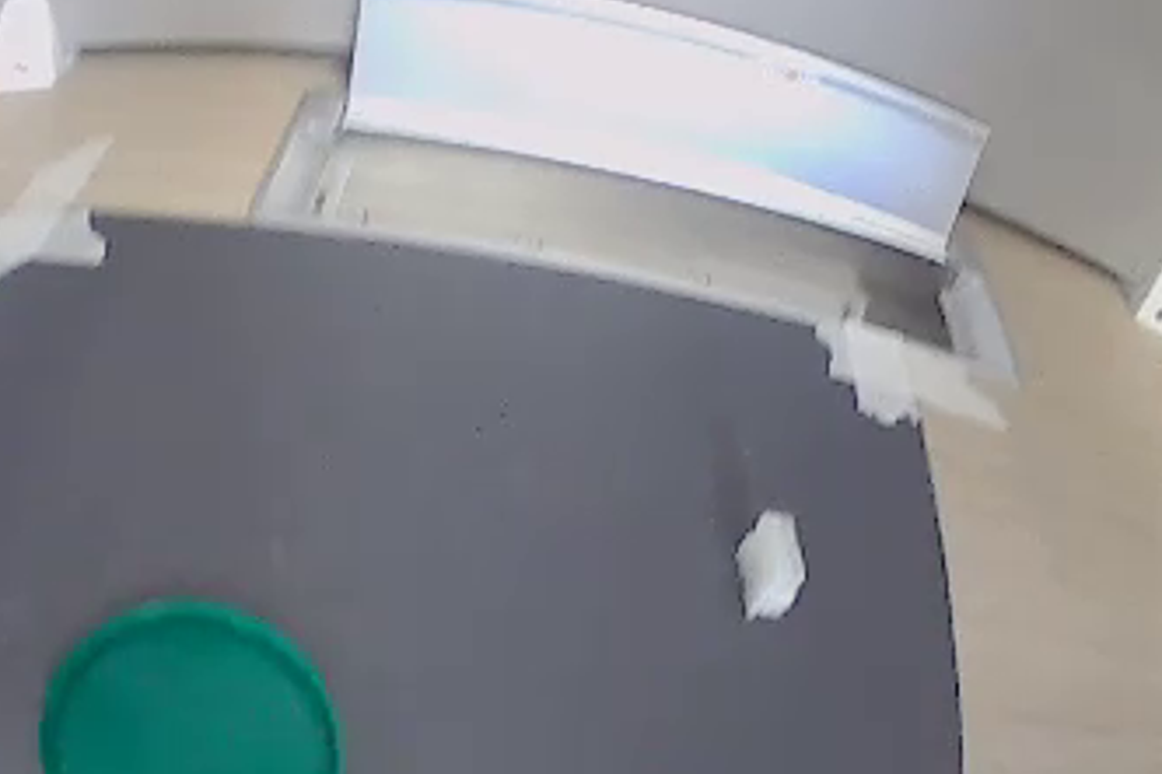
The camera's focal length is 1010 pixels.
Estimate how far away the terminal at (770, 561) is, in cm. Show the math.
Real size ≈ 3.2 cm
Edges: (770, 513), (770, 618)
Size in the image = 618 - 513 = 105 px
Distance = focal length · real size / size in the image = 1010 · 3.2 / 105 = 30.8 cm
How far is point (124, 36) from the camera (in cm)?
41.4
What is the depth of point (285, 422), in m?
0.32
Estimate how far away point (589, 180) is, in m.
0.43
